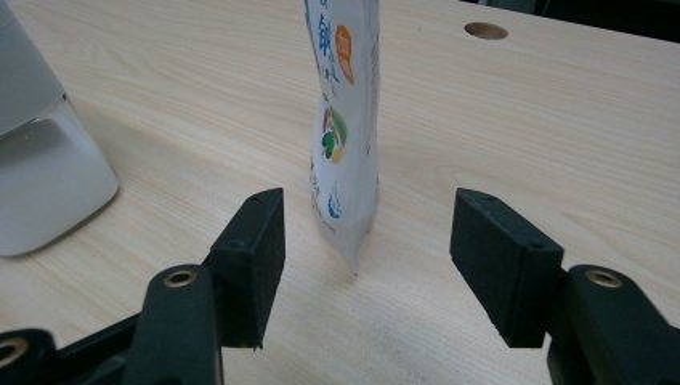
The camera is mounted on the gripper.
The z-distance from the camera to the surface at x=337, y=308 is 169 millimeters.
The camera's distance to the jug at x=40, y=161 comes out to 169 millimeters.
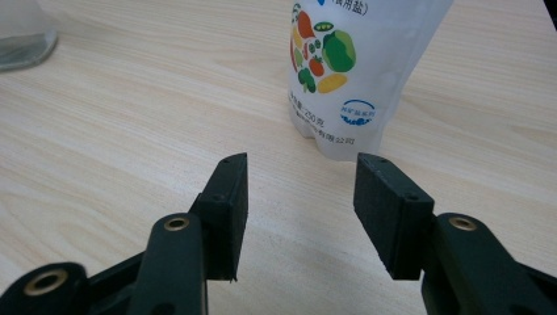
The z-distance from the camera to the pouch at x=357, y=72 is 134 millimeters.
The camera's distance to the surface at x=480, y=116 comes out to 217 millimeters.
